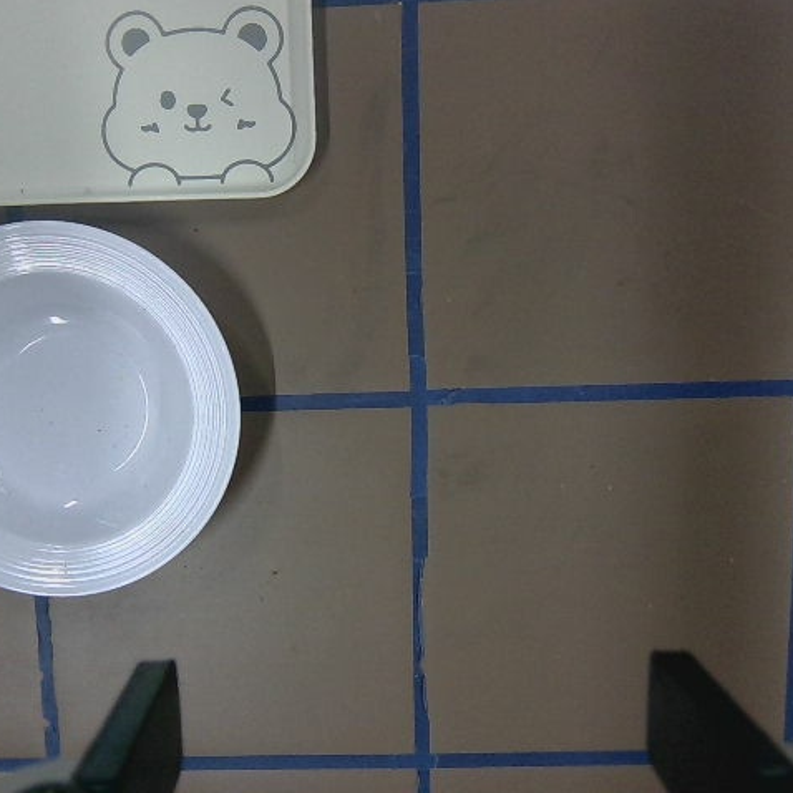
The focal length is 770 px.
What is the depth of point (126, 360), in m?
0.473
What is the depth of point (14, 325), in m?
0.465
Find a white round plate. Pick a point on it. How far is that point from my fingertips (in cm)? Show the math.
Where the fingertips would meet: at (410, 678), depth: about 16.0 cm
White round plate: at (55, 410), depth: about 47.8 cm
Ahead = object depth - fingertip depth = 47.8 - 16.0 = 31.8 cm
Right of the fingertips: about -19.9 cm
Down from the fingertips: about -4.7 cm
Distance = sqrt(ahead^2 + right^2 + down^2) = sqrt(31.8^2 + (-19.9)^2 + (-4.7)^2) = 37.8 cm
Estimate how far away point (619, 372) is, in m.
0.471
